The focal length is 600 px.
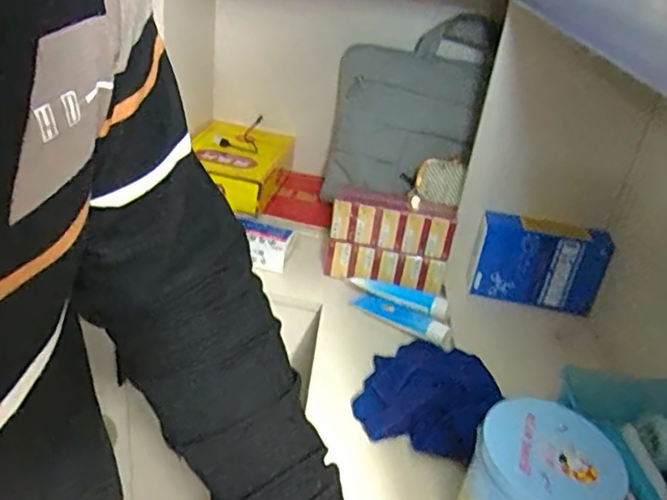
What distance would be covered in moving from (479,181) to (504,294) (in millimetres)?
156

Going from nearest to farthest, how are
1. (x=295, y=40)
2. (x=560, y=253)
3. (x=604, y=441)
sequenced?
(x=604, y=441) < (x=560, y=253) < (x=295, y=40)

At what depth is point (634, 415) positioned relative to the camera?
609 mm

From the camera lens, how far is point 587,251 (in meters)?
0.760

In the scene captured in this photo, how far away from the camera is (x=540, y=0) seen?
1.841ft

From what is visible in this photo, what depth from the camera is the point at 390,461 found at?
0.582 metres

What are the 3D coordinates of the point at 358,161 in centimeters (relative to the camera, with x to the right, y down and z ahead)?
(3.8, -13.7, 91.7)

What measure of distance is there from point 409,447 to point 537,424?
0.163 meters

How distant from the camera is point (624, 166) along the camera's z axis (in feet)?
2.315

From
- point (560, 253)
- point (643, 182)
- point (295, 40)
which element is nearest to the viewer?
point (643, 182)

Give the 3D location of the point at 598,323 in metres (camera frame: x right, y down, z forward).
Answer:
(0.370, 0.103, 0.835)

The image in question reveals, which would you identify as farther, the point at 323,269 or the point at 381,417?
the point at 323,269

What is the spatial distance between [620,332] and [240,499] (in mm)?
642

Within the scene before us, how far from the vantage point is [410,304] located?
0.761 meters

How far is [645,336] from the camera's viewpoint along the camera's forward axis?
0.777 m

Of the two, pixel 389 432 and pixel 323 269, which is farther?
pixel 323 269

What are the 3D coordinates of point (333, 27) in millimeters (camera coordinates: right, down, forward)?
(1, -341, 912)

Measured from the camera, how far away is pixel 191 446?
1.167ft

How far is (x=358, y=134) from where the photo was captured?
919 millimetres

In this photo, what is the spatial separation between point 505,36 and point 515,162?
177mm

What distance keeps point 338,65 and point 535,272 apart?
0.428 meters

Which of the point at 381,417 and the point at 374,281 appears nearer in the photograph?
the point at 381,417

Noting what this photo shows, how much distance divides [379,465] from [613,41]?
421 millimetres
